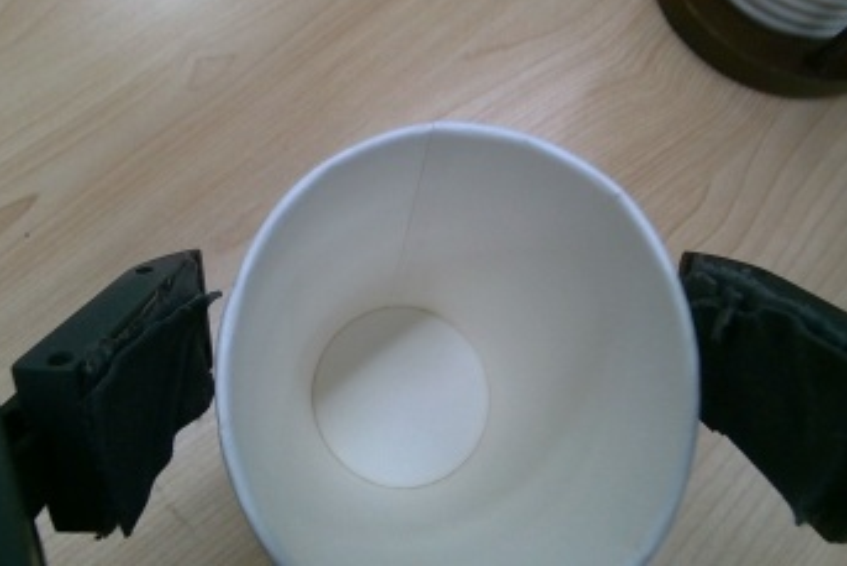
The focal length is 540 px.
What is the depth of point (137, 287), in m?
0.079
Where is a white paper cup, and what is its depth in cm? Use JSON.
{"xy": [458, 409], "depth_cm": 16.1}
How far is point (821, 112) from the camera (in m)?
0.206
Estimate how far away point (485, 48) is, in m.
0.205
